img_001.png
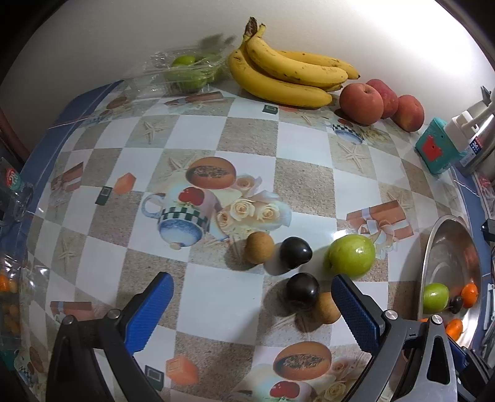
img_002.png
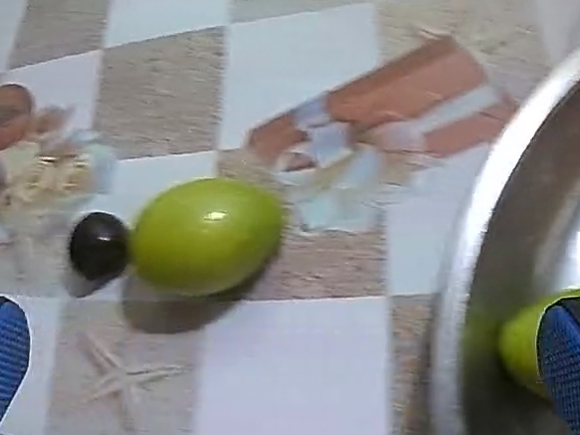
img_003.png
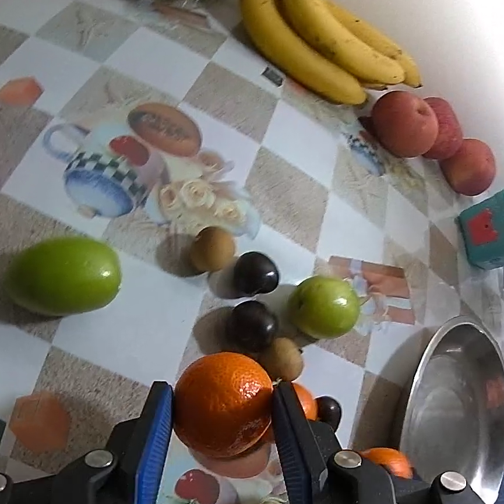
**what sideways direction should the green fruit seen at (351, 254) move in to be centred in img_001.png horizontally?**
left

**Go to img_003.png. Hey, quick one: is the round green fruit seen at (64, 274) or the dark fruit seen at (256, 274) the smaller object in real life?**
the dark fruit

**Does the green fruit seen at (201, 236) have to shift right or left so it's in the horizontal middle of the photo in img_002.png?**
right

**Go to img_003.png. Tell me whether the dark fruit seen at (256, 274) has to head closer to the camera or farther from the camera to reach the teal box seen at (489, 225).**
farther

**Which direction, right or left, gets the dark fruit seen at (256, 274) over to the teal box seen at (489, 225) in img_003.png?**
right

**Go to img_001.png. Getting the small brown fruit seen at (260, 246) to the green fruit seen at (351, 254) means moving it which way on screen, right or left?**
right

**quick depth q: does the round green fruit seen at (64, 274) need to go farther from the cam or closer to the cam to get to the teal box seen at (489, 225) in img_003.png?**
farther

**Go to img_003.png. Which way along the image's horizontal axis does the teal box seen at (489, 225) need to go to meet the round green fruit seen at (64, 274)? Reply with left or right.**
left

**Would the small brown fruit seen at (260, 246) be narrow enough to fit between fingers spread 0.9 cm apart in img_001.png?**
no

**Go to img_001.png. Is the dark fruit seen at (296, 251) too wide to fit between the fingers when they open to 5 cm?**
no

